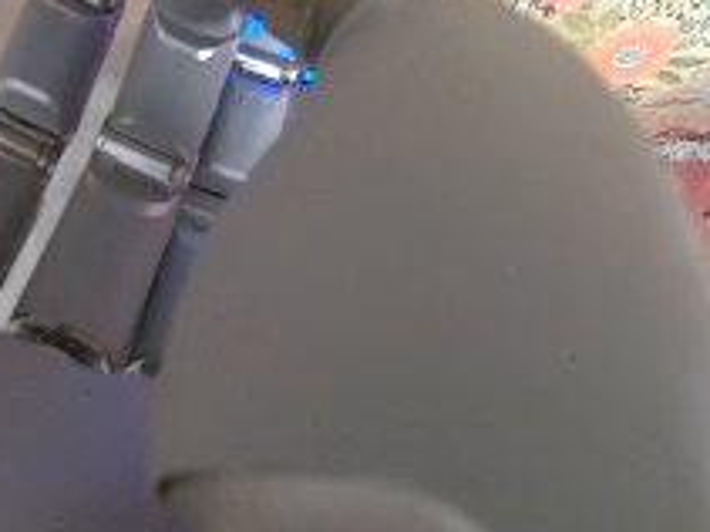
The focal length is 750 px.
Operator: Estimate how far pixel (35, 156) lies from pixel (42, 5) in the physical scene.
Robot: ~2.5 cm
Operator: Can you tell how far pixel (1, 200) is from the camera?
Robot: ~10.0 cm
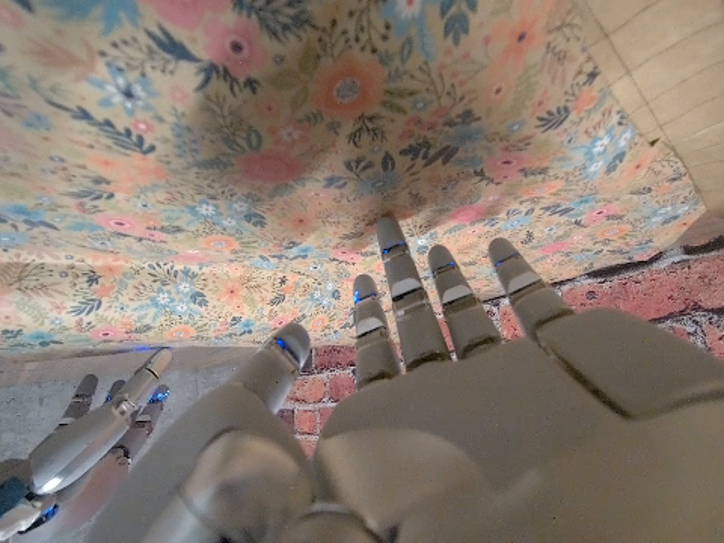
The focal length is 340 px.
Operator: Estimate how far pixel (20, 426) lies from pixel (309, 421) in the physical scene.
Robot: ~58.2 cm
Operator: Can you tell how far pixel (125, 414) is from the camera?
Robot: ~28.6 cm
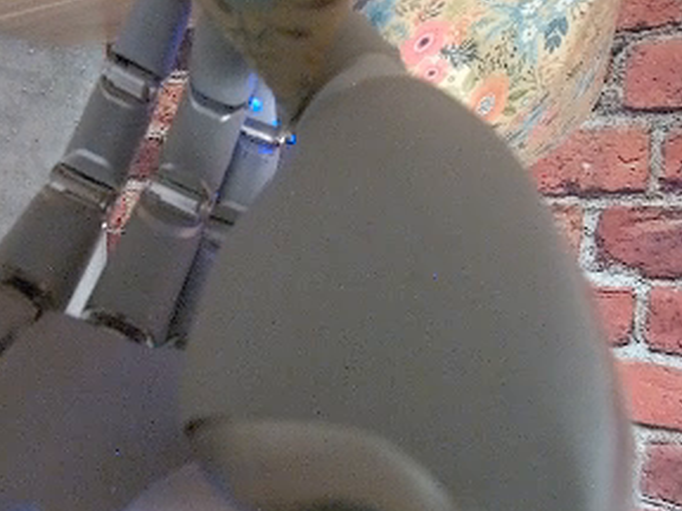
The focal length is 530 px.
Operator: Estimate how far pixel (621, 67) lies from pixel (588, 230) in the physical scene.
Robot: ~14.1 cm
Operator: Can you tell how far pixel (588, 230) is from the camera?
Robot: ~55.8 cm
